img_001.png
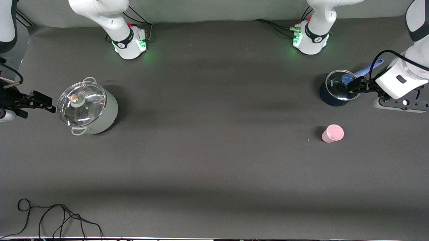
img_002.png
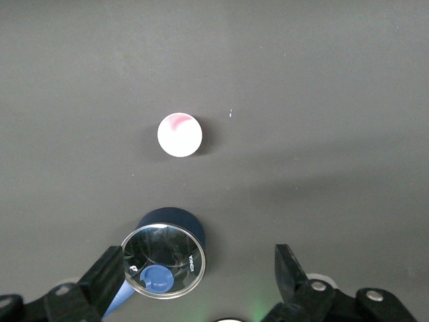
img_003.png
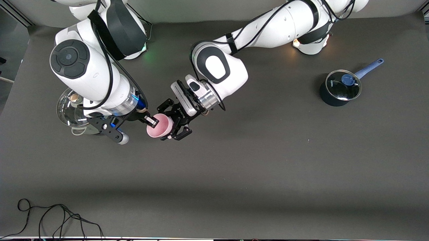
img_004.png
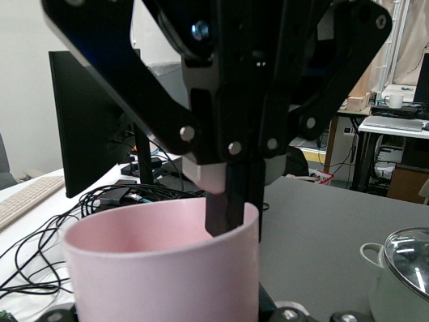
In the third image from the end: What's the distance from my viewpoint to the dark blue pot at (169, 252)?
Approximately 496 millimetres.
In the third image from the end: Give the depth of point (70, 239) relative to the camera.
Approximately 593 millimetres.
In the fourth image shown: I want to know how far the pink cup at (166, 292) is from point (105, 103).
Approximately 822 millimetres.
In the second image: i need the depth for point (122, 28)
Approximately 476 millimetres.
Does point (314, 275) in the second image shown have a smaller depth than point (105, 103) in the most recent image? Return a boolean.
True
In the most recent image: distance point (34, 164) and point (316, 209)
Approximately 2149 millimetres.
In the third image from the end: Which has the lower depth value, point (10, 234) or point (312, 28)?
Point (312, 28).
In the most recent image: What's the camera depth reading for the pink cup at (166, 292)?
Approximately 78 millimetres.
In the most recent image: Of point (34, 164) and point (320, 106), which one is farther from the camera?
Point (34, 164).
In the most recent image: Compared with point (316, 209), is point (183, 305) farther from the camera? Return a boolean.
False
